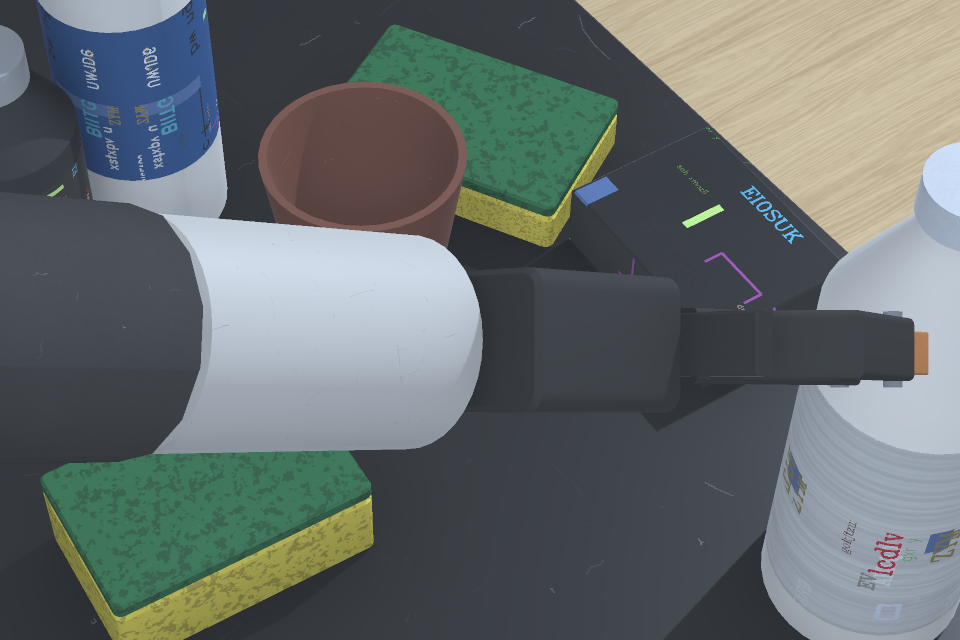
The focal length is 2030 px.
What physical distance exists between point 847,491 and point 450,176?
0.20 meters

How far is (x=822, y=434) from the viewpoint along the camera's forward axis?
0.62 metres

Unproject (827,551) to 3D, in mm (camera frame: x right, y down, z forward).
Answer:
(111, 74, 650)

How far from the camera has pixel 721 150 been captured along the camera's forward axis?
0.80 metres

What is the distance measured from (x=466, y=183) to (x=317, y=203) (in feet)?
0.20

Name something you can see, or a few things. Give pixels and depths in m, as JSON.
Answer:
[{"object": "sponge", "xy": [203, 532], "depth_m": 0.669}]

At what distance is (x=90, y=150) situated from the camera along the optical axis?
75.9cm

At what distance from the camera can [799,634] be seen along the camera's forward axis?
69.1 centimetres

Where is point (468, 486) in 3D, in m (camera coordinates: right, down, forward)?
(-0.004, 0.060, 0.728)

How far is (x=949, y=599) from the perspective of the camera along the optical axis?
0.67 meters

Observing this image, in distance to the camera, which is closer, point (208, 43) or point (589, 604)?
point (589, 604)

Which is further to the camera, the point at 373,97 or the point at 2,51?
the point at 373,97

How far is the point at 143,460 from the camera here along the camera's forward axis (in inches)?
27.06

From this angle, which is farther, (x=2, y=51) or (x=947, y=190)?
(x=2, y=51)

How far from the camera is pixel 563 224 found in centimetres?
80.5

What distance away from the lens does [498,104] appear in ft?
2.68

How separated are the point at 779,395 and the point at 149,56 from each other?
0.26 meters

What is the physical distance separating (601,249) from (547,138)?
2.13 inches
